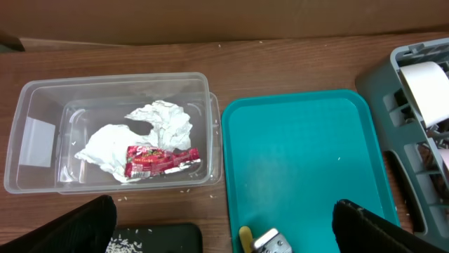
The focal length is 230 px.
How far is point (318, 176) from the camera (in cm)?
44.3
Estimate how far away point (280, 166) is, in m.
0.448
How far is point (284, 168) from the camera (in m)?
0.447
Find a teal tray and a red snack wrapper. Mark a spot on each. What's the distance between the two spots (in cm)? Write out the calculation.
Teal tray: at (303, 157), depth ≈ 45.2 cm
Red snack wrapper: at (151, 161), depth ≈ 41.5 cm
Gap across the image ≈ 28.9 cm
Depth gap = 45.2 − 41.5 = 3.7 cm
Distance = √(gap across the image² + depth gap²) = √(28.9² + 3.7²) = 29.1 cm
